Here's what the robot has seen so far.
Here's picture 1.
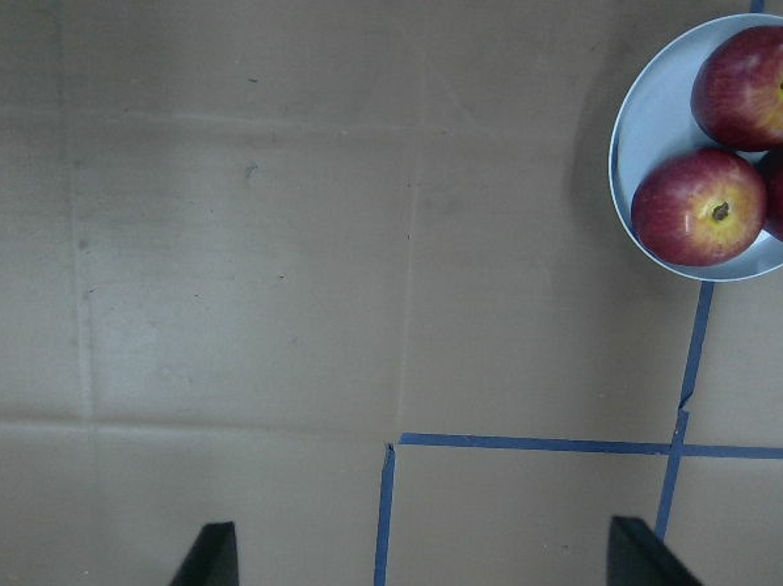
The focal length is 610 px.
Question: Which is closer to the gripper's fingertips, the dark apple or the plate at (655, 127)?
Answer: dark apple

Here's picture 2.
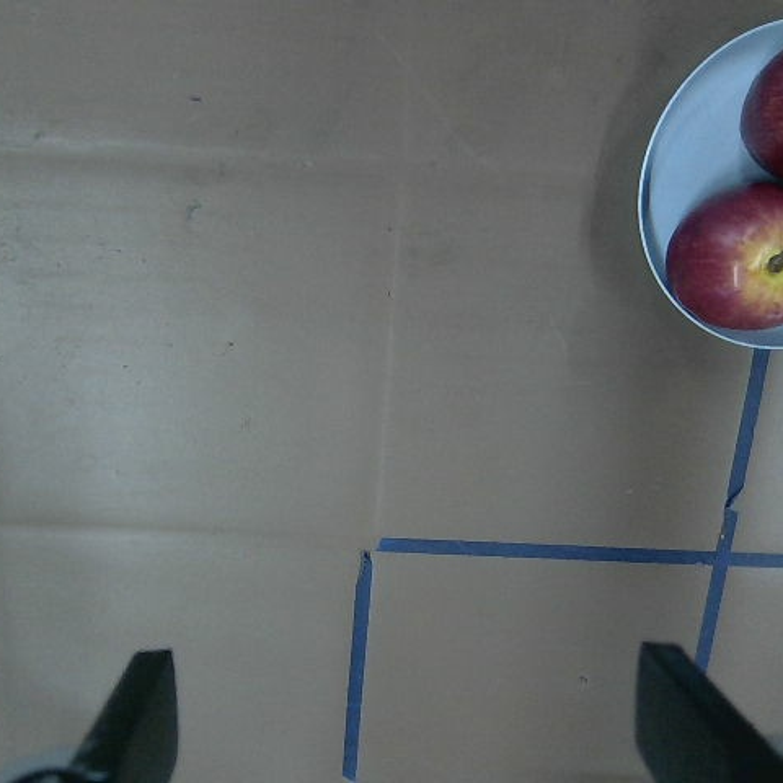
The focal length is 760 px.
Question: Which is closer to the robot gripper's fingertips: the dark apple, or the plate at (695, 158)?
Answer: dark apple

